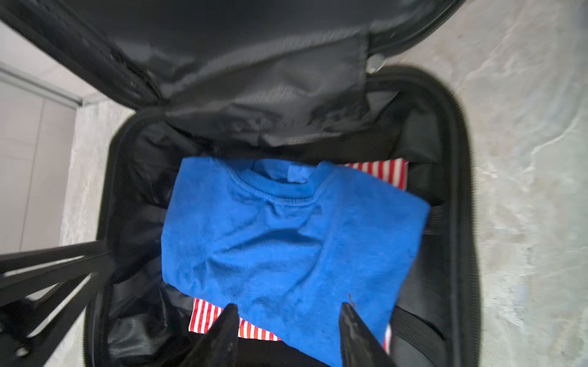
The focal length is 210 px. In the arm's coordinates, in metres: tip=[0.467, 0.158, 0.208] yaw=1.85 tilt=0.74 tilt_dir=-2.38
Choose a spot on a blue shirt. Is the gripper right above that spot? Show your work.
Blue shirt: pixel (286, 239)
Spot straight below the gripper: (323, 276)
Offset right in the image ≈ -0.039 m
Offset up in the image ≈ 0.031 m
Image right, in the arm's axes = (cos(yaw), sin(yaw)) = (cos(1.85), sin(1.85)) = (-0.276, 0.961)
Image up, in the arm's axes = (-sin(yaw), cos(yaw)) = (-0.961, -0.276)
Move = offset right · image right + offset up · image up = -0.039 · (-0.276, 0.961) + 0.031 · (-0.961, -0.276) = (-0.019, -0.046) m
Target = tip + move = (0.467, 0.158) + (-0.019, -0.046) = (0.448, 0.112) m
Distance to move = √((-0.019)² + (-0.046)²) = 0.050 m
Lined up (within 0.02 m)? 0.050 ≥ 0.02, so no
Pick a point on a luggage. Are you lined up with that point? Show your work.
Luggage: pixel (242, 79)
Spot straight below the gripper: (323, 276)
Offset right in the image ≈ -0.069 m
Offset up in the image ≈ 0.181 m
Image right, in the arm's axes = (cos(yaw), sin(yaw)) = (cos(1.85), sin(1.85)) = (-0.276, 0.961)
Image up, in the arm's axes = (-sin(yaw), cos(yaw)) = (-0.961, -0.276)
Move = offset right · image right + offset up · image up = -0.069 · (-0.276, 0.961) + 0.181 · (-0.961, -0.276) = (-0.155, -0.116) m
Target = tip + move = (0.467, 0.158) + (-0.155, -0.116) = (0.312, 0.042) m
Distance to move = √((-0.155)² + (-0.116)²) = 0.194 m
Lined up (within 0.02 m)? 0.194 ≥ 0.02, so no
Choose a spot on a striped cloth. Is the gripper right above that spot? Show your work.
Striped cloth: pixel (390, 171)
Spot straight below the gripper: (323, 276)
Offset right in the image ≈ 0.063 m
Offset up in the image ≈ 0.088 m
Image right, in the arm's axes = (cos(yaw), sin(yaw)) = (cos(1.85), sin(1.85)) = (-0.276, 0.961)
Image up, in the arm's axes = (-sin(yaw), cos(yaw)) = (-0.961, -0.276)
Move = offset right · image right + offset up · image up = 0.063 · (-0.276, 0.961) + 0.088 · (-0.961, -0.276) = (-0.102, 0.036) m
Target = tip + move = (0.467, 0.158) + (-0.102, 0.036) = (0.365, 0.194) m
Distance to move = √((-0.102)² + 0.036²) = 0.108 m
Lined up (within 0.02 m)? 0.108 ≥ 0.02, so no
